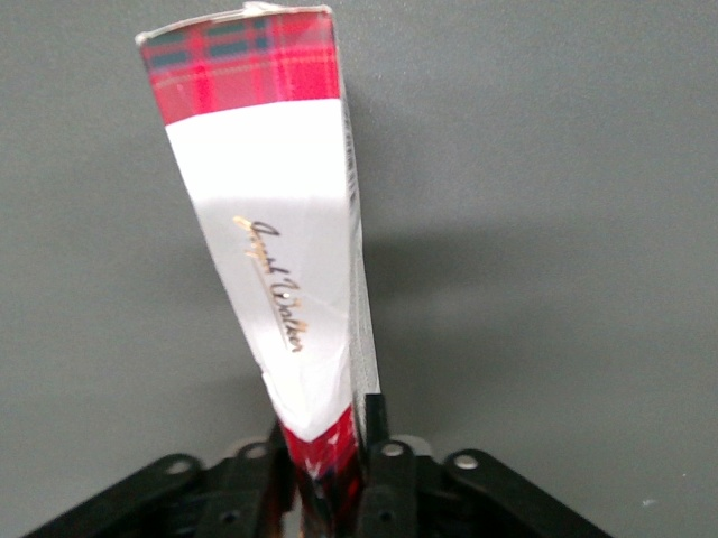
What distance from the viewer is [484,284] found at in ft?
0.70

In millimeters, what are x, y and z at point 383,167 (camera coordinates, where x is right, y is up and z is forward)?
(9, 48, 196)

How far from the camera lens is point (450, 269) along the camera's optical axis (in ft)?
0.69

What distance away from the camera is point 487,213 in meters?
0.20

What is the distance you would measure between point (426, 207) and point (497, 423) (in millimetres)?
124

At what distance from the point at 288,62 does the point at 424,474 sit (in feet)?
0.33

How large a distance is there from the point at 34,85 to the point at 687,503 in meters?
0.40

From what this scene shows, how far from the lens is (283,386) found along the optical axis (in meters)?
0.10

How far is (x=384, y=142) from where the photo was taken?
0.19m

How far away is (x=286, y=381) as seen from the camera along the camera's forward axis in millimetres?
102

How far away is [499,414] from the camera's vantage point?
23.3cm

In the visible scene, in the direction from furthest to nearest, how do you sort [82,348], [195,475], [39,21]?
[82,348] → [39,21] → [195,475]

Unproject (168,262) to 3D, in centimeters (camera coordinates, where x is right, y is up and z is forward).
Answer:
(-9.2, 0.6, 20.7)

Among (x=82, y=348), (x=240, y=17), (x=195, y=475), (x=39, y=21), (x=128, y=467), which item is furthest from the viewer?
(x=128, y=467)

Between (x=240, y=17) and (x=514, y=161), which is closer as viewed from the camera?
(x=240, y=17)

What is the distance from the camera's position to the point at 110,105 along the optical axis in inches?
7.36

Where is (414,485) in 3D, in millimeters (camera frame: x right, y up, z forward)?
(12, -47, 97)

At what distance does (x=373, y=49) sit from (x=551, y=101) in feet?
0.27

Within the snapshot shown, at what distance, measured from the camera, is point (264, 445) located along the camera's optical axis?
12.0 centimetres

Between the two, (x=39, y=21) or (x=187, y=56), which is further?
(x=39, y=21)

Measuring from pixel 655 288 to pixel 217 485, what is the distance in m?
0.21

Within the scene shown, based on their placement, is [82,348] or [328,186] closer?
[328,186]

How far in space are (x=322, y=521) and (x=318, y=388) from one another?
42 millimetres
